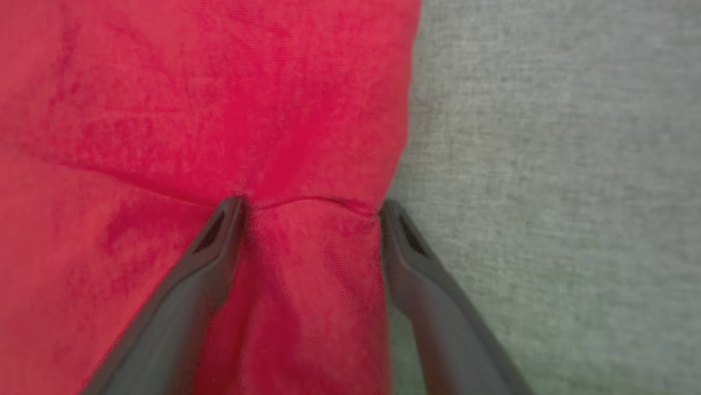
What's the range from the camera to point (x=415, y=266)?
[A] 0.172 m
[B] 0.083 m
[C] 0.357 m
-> [B] 0.083 m
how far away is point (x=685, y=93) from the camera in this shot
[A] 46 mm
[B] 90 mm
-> [B] 90 mm
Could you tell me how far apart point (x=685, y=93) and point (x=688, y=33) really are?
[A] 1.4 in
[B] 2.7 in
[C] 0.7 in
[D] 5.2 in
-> [C] 0.7 in
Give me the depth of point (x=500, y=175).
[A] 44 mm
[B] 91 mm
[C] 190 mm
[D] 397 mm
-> [B] 91 mm
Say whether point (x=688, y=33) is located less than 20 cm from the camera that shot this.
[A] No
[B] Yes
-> [B] Yes
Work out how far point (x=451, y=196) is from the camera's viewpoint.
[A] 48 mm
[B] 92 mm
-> [B] 92 mm
